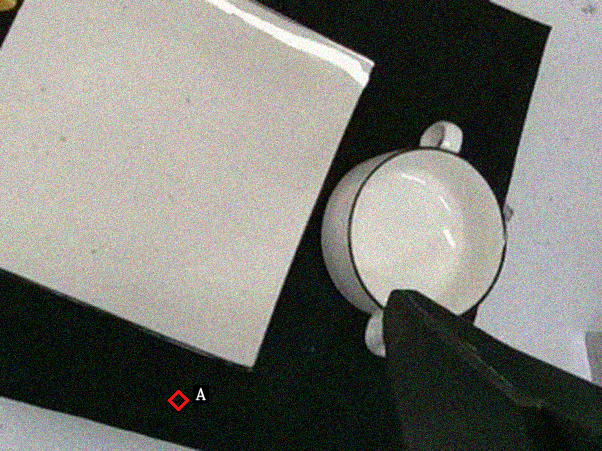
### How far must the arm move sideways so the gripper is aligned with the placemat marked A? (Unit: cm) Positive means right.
-1.7

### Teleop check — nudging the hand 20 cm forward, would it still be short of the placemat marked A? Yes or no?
No.

